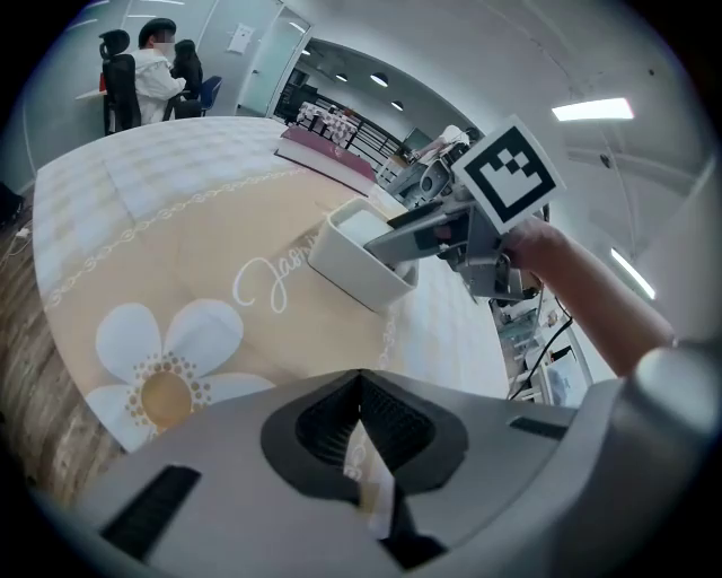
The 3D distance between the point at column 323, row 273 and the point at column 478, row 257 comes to 16.8 cm.
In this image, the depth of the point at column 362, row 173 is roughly 40.4 cm.
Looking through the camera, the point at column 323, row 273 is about 20.4 cm away.
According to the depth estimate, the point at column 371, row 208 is 25.1 cm from the camera.
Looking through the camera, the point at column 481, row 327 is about 42.9 cm away.
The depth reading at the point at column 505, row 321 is 317.6 cm.
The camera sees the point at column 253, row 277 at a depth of 15.6 cm.
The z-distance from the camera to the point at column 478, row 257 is 13.6 cm.
